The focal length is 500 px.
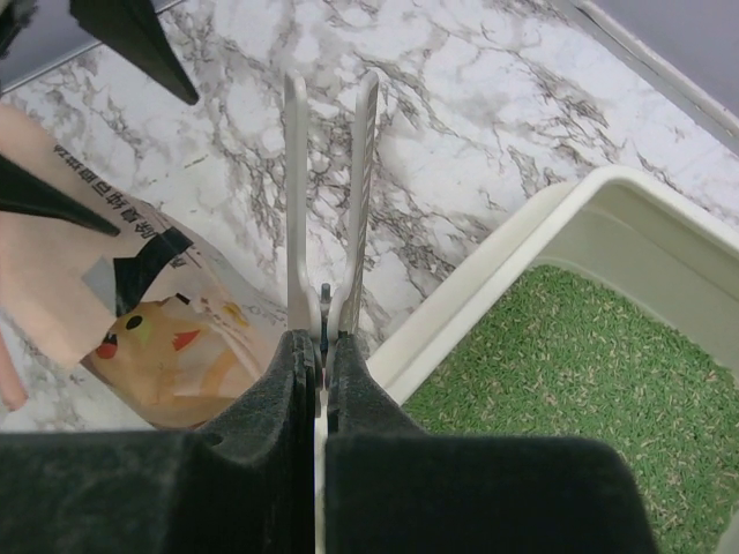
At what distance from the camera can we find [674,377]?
0.40 metres

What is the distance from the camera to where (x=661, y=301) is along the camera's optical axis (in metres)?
0.41

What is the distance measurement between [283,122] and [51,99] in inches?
11.02

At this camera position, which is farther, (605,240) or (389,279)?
(389,279)

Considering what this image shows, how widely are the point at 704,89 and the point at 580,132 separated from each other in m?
0.14

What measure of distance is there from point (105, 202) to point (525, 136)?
392 mm

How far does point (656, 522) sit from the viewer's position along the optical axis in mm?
368

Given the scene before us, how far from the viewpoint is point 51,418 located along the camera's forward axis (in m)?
0.42

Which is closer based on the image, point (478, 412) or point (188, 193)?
point (478, 412)

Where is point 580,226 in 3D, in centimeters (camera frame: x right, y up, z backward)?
(16.5, 3.9, -40.0)

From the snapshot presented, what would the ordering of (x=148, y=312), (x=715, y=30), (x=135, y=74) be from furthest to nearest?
(x=135, y=74) → (x=715, y=30) → (x=148, y=312)

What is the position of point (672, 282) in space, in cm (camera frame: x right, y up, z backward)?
(22.8, -0.4, -38.5)

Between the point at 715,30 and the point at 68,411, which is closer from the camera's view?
the point at 68,411

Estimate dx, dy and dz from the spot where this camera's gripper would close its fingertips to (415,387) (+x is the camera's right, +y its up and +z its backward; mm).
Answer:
(38, -42, -133)

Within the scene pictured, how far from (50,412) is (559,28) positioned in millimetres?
641

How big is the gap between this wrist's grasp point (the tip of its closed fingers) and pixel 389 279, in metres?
0.31

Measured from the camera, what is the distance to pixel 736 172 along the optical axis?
0.48m

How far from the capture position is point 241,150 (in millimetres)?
516

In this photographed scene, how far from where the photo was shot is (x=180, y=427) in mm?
336

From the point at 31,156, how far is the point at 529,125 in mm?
434

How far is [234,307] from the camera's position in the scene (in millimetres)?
300

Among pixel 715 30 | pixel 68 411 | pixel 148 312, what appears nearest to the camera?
pixel 148 312

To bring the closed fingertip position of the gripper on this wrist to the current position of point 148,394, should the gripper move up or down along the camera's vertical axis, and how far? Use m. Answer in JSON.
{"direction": "down", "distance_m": 0.059}

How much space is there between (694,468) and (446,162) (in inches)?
12.91

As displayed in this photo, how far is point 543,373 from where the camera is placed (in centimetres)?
40.3

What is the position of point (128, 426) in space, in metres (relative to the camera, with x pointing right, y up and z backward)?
(-0.205, -0.127, -0.415)

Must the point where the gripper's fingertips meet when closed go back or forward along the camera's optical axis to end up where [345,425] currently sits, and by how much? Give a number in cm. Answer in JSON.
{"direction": "back", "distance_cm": 7.0}
